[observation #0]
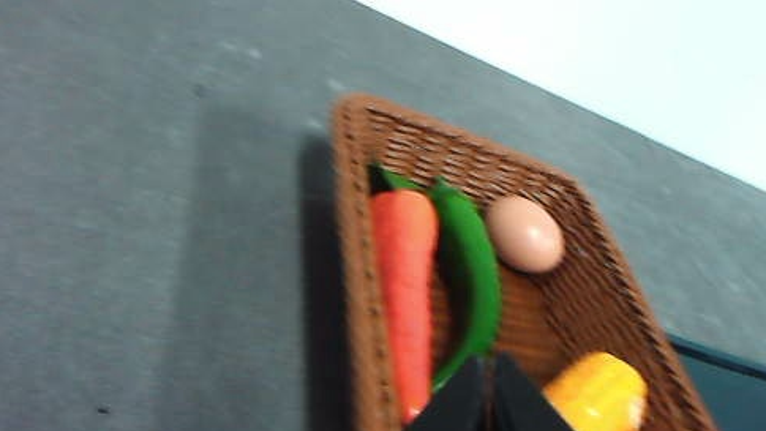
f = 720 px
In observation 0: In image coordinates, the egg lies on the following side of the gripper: right.
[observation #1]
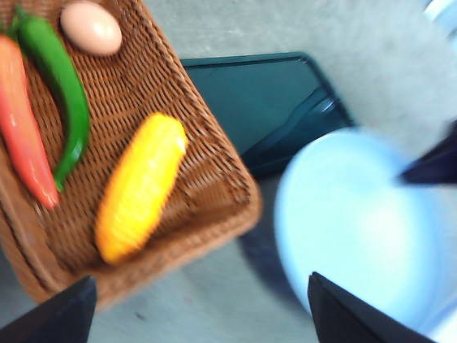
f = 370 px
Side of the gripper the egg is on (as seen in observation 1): left
